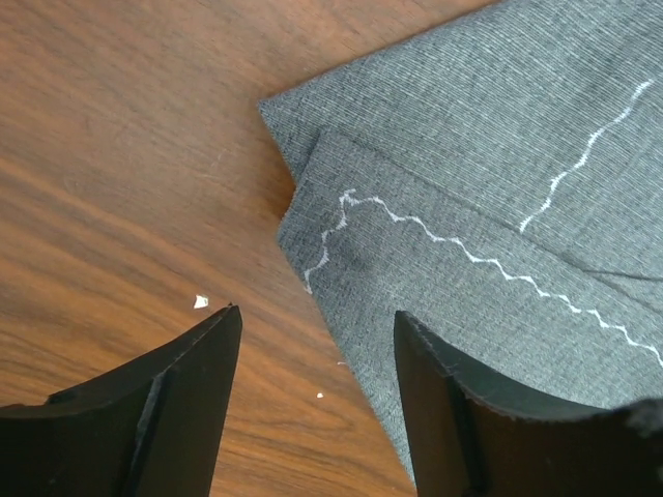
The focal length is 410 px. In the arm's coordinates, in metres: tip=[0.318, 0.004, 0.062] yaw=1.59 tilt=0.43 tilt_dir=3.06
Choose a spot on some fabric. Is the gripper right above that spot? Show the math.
Fabric: at (474, 165)
Where the gripper would land: (315, 286)
Error right in the image ≈ 0.070 m
Error up in the image ≈ 0.047 m
Image right, in the arm's axes = (cos(yaw), sin(yaw)) = (cos(1.59), sin(1.59)) = (-0.019, 1.000)
Image up, in the arm's axes = (-sin(yaw), cos(yaw)) = (-1.000, -0.019)
Move = error right × image right + error up × image up = 0.070 × (-0.019, 1.000) + 0.047 × (-1.000, -0.019) = (-0.048, 0.069) m
New position = tip + move = (0.318, 0.004) + (-0.048, 0.069) = (0.270, 0.073) m
Length of the move = √((-0.048)² + 0.069²) = 0.084 m
Lined up (within 0.02 m)? 0.084 ≥ 0.02, so no
